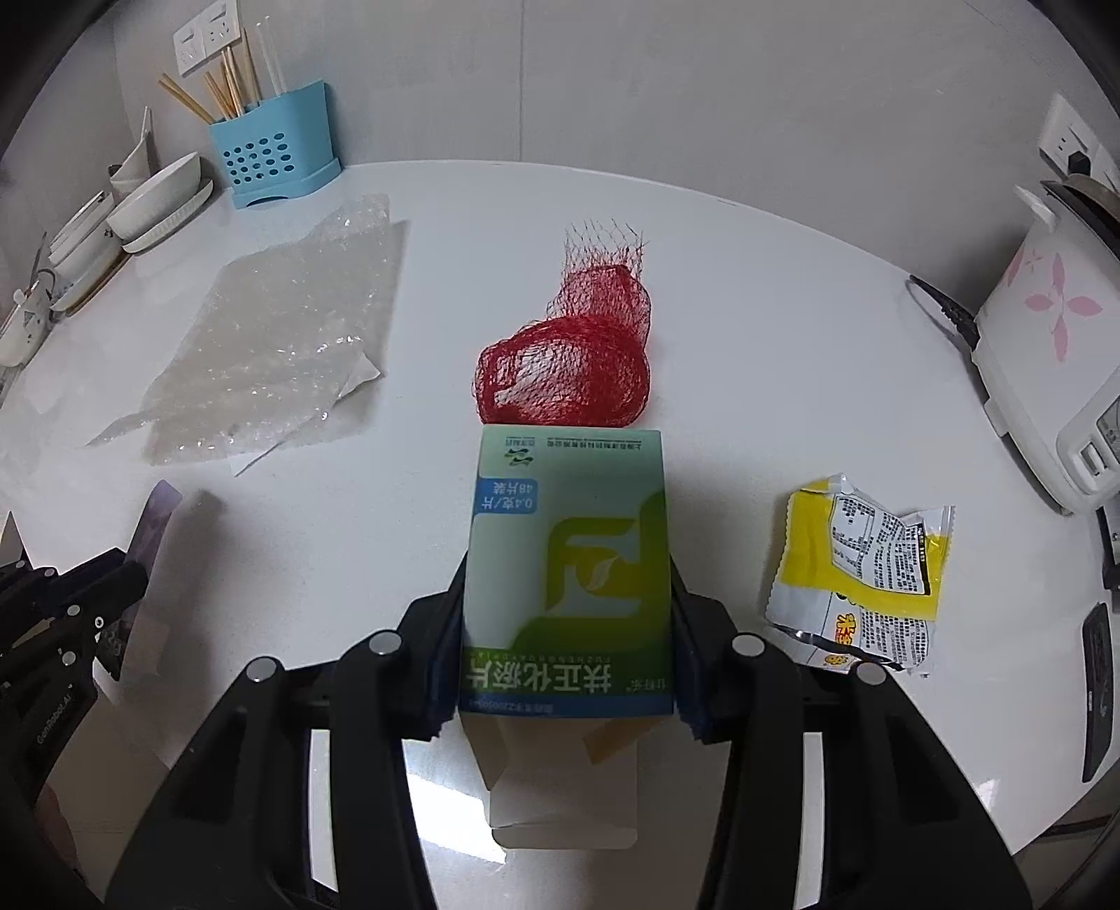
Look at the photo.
Q: If I'm looking through this camera, how far away is the yellow snack wrapper? Roughly is fine. Say it as you would aloud.
A: fourteen centimetres
Q: Wider than 3 centimetres? I mean the green-and-white box. Write 1 for yes and 0 for no.
A: 1
Q: How far is the green-and-white box from me, looking through this camera? Roughly is fine. Say it as you would aloud.
A: nine centimetres
